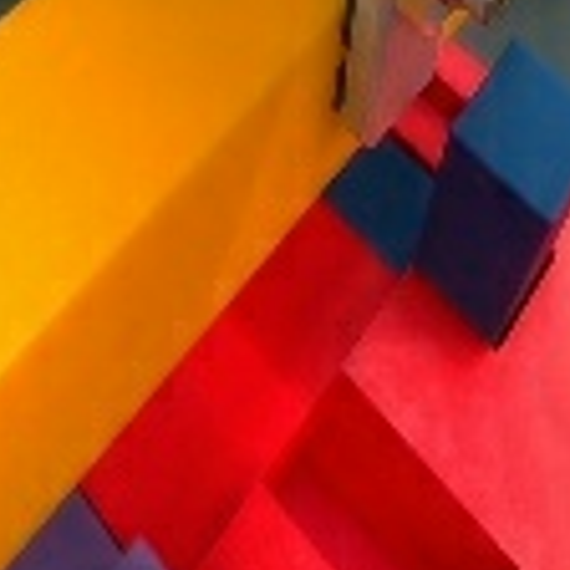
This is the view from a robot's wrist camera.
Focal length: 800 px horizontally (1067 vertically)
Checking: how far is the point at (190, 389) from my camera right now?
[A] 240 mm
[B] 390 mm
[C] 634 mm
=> A
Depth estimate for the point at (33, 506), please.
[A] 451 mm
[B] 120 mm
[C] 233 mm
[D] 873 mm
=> B
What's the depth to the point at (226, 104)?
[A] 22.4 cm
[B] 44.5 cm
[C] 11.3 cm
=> C
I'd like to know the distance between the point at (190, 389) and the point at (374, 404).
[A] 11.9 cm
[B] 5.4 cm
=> B
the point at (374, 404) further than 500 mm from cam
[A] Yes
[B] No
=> B
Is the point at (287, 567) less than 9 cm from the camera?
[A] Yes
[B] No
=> B
